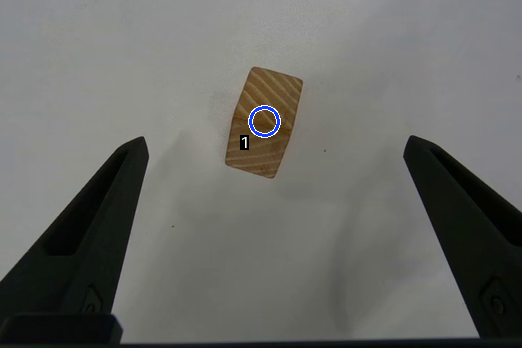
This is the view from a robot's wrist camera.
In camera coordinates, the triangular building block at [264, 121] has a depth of 137 mm.
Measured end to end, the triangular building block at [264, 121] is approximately 48 mm.
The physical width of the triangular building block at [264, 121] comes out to 24 mm.
